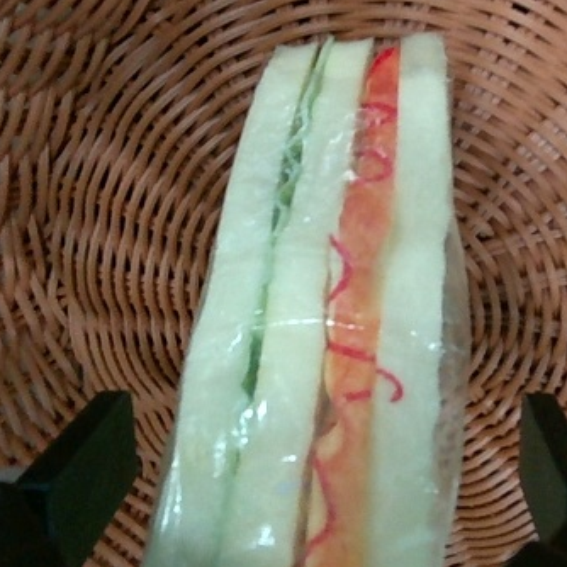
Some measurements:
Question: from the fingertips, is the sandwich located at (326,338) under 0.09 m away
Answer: yes

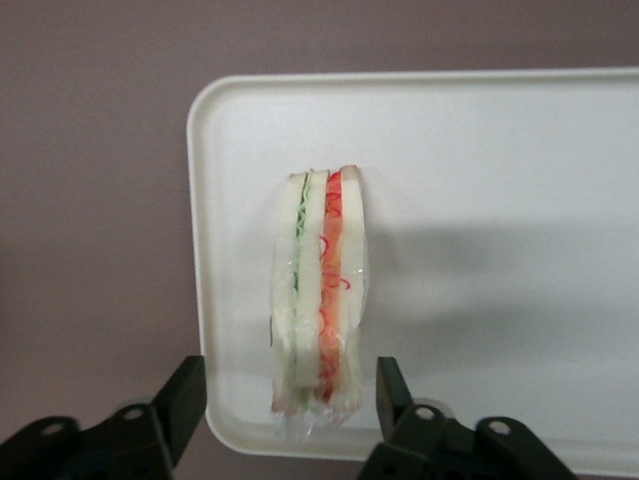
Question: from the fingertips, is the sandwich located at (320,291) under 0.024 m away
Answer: no

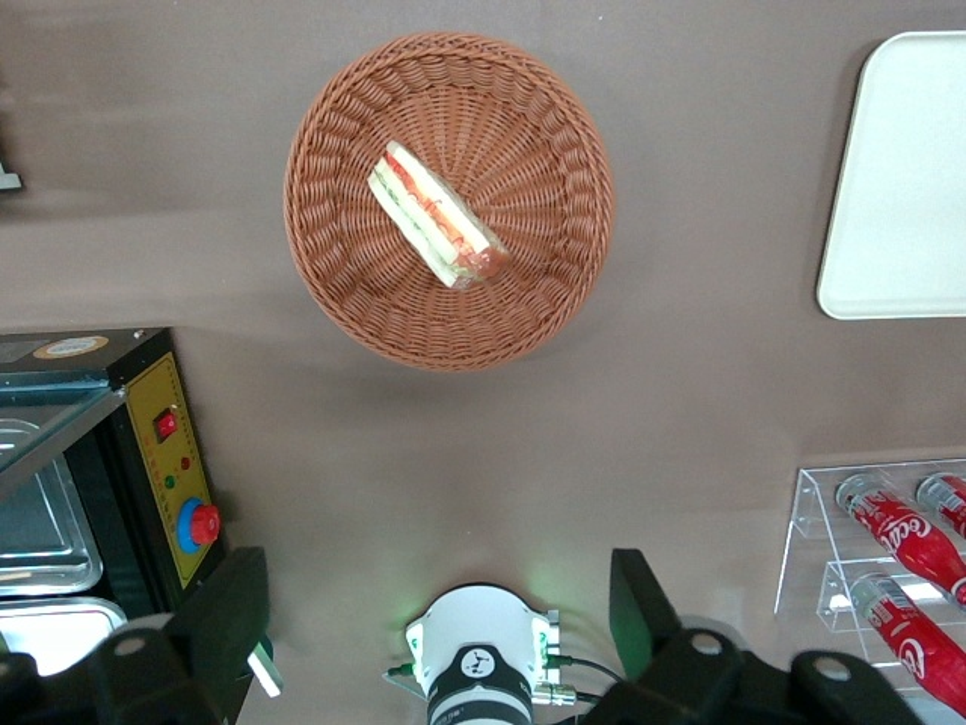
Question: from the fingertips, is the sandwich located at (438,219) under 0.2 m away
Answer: no

